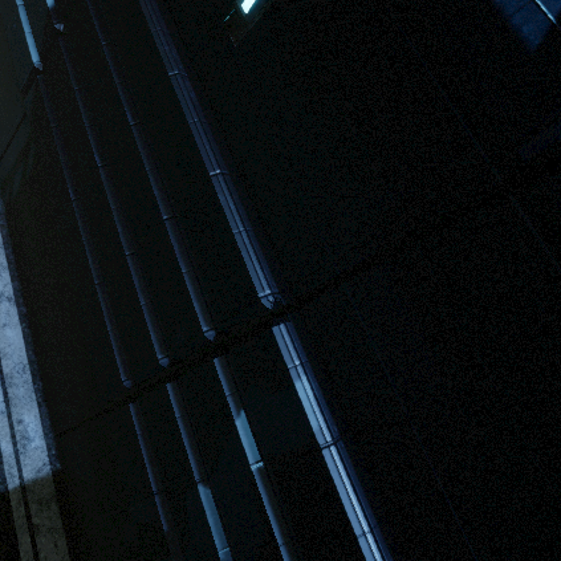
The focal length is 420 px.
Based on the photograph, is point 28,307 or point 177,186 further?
point 28,307

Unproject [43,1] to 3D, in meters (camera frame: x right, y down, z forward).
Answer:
(-4.22, -4.94, 6.87)

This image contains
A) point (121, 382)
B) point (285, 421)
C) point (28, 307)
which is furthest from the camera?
point (28, 307)

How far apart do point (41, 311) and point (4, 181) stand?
10.6 feet

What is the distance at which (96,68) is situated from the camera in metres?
5.95

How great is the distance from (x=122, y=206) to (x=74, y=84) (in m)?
2.35

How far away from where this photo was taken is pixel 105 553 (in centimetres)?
674

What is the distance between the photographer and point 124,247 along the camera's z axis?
573 centimetres

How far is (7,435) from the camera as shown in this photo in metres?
7.14

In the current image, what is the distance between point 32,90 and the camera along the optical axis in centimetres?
724

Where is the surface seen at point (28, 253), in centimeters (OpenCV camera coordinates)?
(-505, -54, 805)

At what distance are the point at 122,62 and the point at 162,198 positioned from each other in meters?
2.10

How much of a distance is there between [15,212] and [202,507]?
701 cm

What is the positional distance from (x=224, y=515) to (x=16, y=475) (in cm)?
449

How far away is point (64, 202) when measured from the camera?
6682mm

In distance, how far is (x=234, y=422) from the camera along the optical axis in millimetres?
4642

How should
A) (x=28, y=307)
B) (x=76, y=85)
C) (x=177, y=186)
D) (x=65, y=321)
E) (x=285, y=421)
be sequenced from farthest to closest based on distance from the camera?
1. (x=28, y=307)
2. (x=65, y=321)
3. (x=76, y=85)
4. (x=177, y=186)
5. (x=285, y=421)

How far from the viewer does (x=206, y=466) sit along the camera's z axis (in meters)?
5.14

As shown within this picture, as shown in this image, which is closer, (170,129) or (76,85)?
(170,129)

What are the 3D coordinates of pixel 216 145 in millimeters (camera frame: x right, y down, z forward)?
(-774, -1615, 4886)

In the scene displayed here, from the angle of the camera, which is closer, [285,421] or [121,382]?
[285,421]

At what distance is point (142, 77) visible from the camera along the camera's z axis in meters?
5.30

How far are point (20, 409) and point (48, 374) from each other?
716 millimetres
